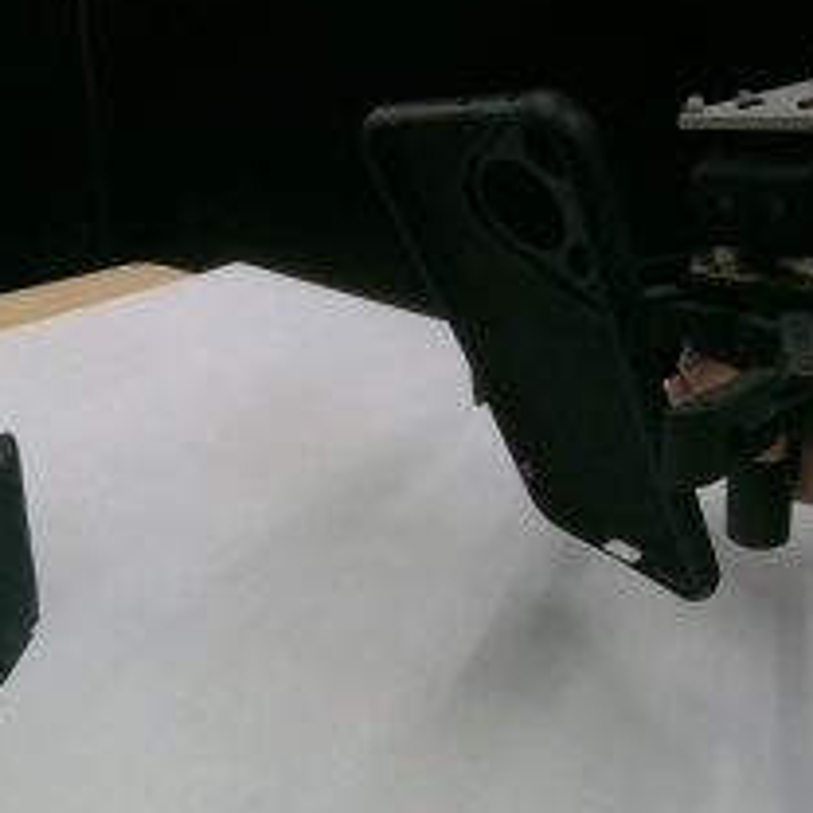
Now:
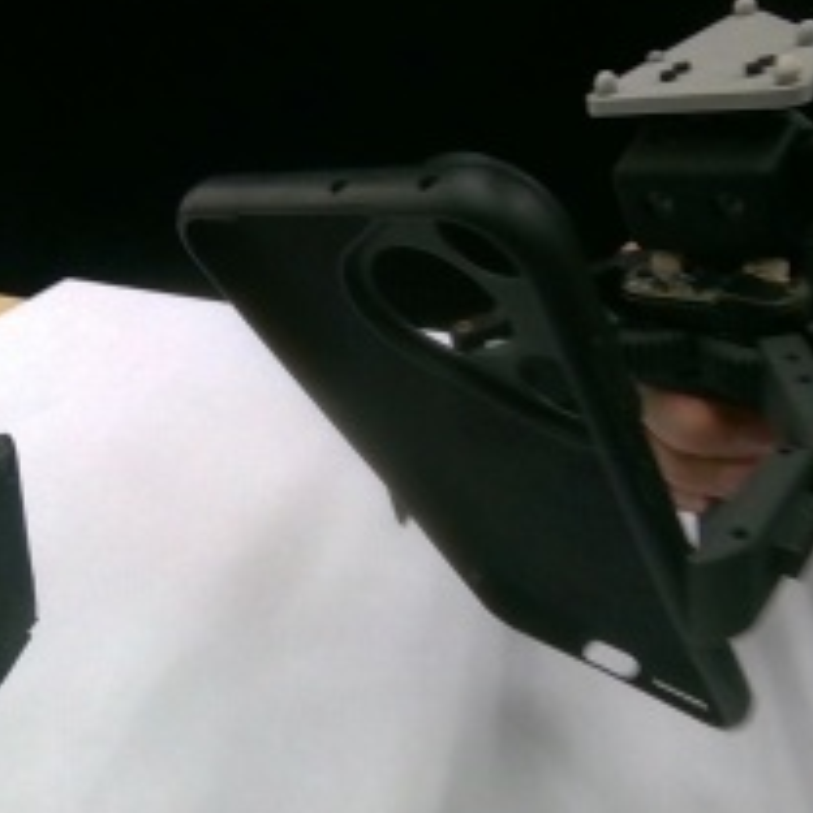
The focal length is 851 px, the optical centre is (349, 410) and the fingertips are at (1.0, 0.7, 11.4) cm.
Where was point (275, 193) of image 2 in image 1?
[426, 108]
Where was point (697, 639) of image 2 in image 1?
[666, 481]
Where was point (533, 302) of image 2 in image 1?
[572, 198]
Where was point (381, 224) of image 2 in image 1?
[490, 135]
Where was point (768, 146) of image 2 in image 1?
[807, 162]
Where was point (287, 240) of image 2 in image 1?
[425, 147]
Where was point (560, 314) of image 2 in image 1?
[587, 205]
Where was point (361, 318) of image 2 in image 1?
[469, 216]
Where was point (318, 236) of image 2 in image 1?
[450, 144]
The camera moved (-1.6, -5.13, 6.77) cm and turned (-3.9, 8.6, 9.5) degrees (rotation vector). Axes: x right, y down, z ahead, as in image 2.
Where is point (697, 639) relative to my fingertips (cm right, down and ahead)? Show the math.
Same point in image 1: (666, 481)
Lens distortion: small
With the camera's turn undone = (666, 481) rotated by (3.9, -8.6, -9.5) degrees = (530, 381)
Shift in y = 381 − 639 = -258 px
Pixels from centre = 381 − 410 = -29 px
Depth = (focal length × move down − pixels from centre × move ahead) / shift = (851 × (-5.13) − (-29) × 6.77) / (-258) = (-4365.63 − (-196.33)) / (-258) = -4169.3 / (-258) = 16.2 cm
Right of the camera = (x − centre x) × depth / focal length = (697 − 349) × 16.2 / 851 = 6.6 cm
Down from the camera = (y − centre y) × depth / focal length = (639 − 410) × 16.2 / 851 = 4.4 cm
From the fingertips = (right, down, depth) − fingertips = (6.6, 4.4, 16.2) − (1.0, 0.7, 11.4) = (5.6, 3.7, 4.8) cm
Between the fingers? no
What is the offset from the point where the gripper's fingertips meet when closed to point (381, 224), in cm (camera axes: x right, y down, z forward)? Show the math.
Same point in image 1: (490, 135)
Lens distortion: small
With the camera's turn undone = (490, 135) rotated by (3.9, -8.6, -9.5) degrees = (311, 63)
Shift in y = 63 − 224 = -161 px
Pixels from centre = 63 − 410 = -347 px
Depth = (focal length × move down − pixels from centre × move ahead) / shift = (851 × (-5.13) − (-347) × 6.77) / (-161) = (-4365.63 − (-2349.19)) / (-161) = -2016.44 / (-161) = 12.5 cm
Right of the camera = (x − centre x) × depth / focal length = (381 − 349) × 12.5 / 851 = 0.5 cm
Down from the camera = (y − centre y) × depth / focal length = (224 − 410) × 12.5 / 851 = -2.7 cm
From the fingertips = (right, down, depth) − fingertips = (0.5, -2.7, 12.5) − (1.0, 0.7, 11.4) = (-0.5, -3.4, 1.1) cm
Between the fingers? no
